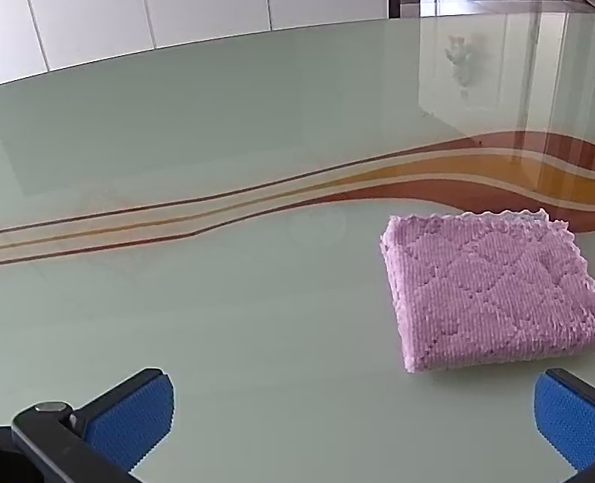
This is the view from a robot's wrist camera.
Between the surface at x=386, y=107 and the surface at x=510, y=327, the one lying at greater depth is the surface at x=386, y=107.
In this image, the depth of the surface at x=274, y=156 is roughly 47 cm.
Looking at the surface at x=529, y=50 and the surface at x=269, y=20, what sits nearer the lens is the surface at x=529, y=50.
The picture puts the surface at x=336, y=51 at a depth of 61 cm.
